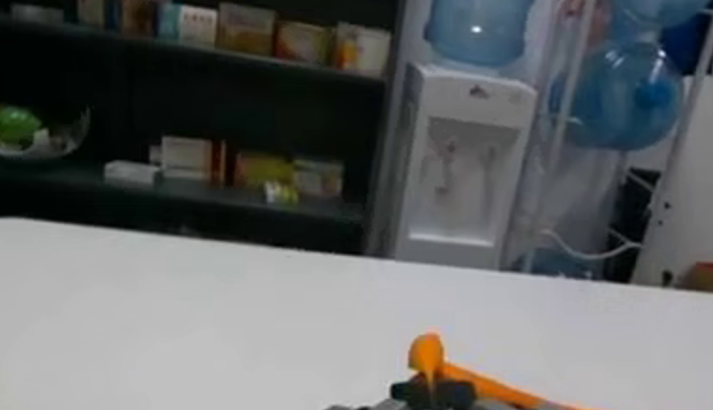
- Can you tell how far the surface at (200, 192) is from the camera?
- 1716 millimeters
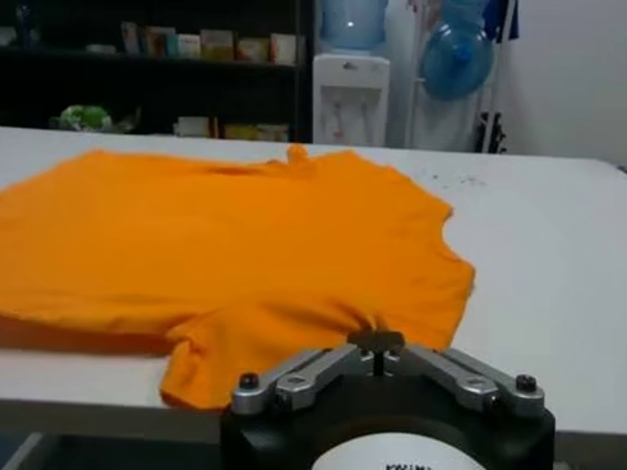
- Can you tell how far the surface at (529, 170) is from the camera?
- 668 millimeters
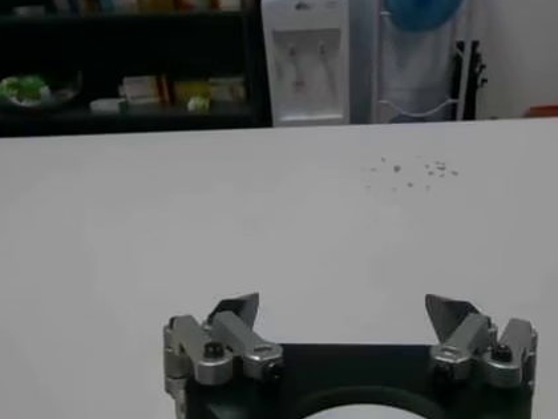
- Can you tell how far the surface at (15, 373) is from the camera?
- 325 millimeters
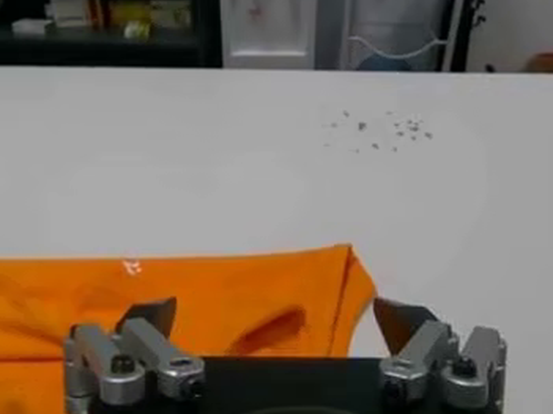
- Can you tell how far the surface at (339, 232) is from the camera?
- 422 millimeters
